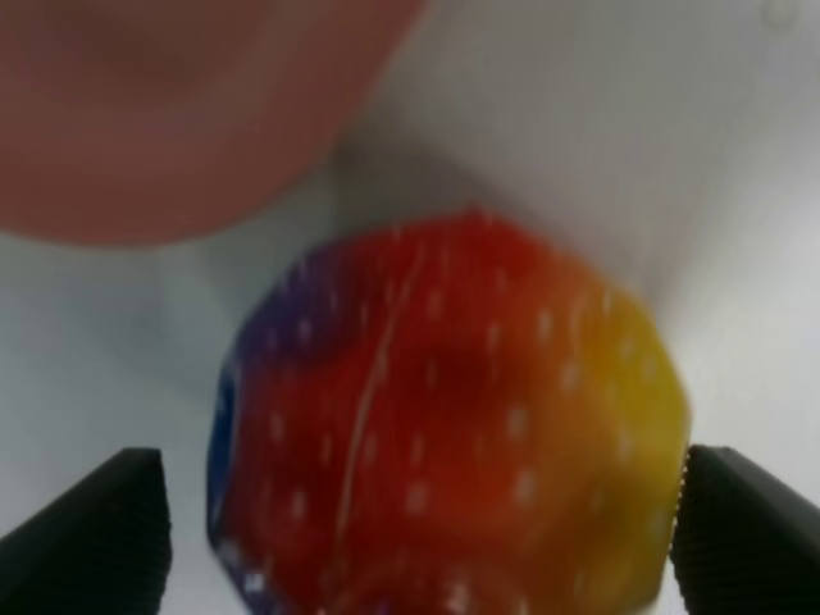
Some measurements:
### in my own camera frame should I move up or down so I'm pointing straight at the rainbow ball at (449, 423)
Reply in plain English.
Up, in the image.

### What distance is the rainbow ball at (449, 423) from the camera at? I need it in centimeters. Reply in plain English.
Close to 8.3 cm.

